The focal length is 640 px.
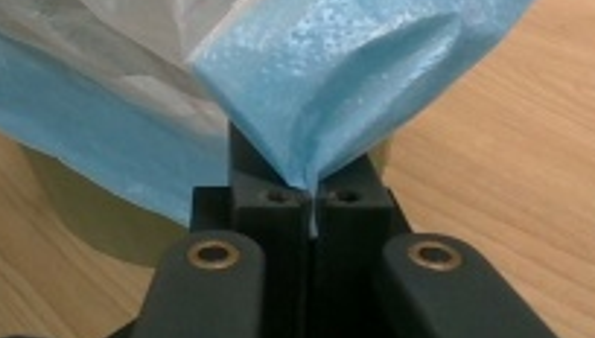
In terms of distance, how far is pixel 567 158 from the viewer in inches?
11.06

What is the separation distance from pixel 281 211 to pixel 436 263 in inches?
0.78

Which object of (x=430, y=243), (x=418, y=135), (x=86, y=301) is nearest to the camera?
(x=430, y=243)

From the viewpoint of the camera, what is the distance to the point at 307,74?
9.0 cm

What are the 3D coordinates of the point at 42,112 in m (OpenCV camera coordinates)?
(-0.065, -0.014, 0.156)

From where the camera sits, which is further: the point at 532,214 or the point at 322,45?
the point at 532,214

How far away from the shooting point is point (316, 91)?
0.091 metres

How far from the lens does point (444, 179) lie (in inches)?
10.86

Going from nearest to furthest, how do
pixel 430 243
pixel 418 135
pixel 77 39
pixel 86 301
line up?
pixel 430 243 → pixel 77 39 → pixel 86 301 → pixel 418 135

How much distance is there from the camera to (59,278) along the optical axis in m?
0.244

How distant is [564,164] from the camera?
278 mm

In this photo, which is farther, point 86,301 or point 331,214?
point 86,301

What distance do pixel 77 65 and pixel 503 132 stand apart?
211 mm

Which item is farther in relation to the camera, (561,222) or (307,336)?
(561,222)

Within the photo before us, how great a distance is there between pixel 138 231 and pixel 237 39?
18.3 centimetres

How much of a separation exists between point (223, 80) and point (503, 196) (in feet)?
0.657

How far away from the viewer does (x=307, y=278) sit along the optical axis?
0.277 ft

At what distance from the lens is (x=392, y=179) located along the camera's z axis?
0.278 m

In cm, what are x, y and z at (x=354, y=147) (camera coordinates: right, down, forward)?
(0.8, -0.3, 9.3)

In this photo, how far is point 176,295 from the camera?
0.065m

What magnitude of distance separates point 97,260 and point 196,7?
163 mm

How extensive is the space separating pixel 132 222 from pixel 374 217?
19.9cm

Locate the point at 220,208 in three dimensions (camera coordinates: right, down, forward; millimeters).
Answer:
(-11, 5, 90)
